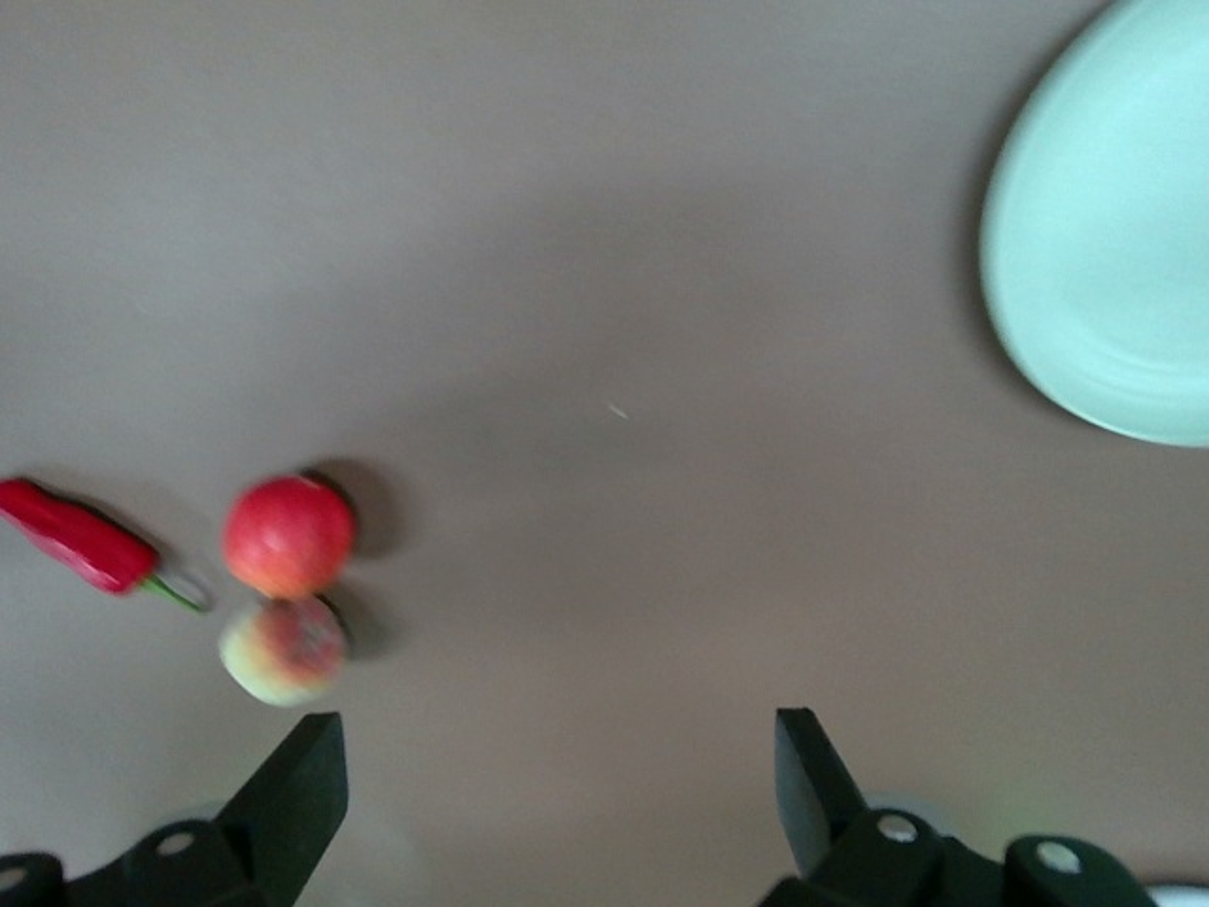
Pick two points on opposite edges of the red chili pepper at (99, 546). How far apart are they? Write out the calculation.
Real size ≈ 4.6 cm
Endpoints: (82, 577), (114, 523)
Apparent size = √((114 - 82)² + (577 - 523)²) = 63 px
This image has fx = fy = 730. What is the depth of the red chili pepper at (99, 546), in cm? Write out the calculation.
Distance = focal length · real size / apparent size = 730 · 4.6 / 63 = 53.3 cm
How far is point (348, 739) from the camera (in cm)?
62.2
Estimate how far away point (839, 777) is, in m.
0.119
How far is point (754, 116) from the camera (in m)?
0.363
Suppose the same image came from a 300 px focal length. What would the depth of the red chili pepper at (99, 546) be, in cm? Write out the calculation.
Distance = focal length · real size / apparent size = 300 · 4.6 / 63 = 21.9 cm
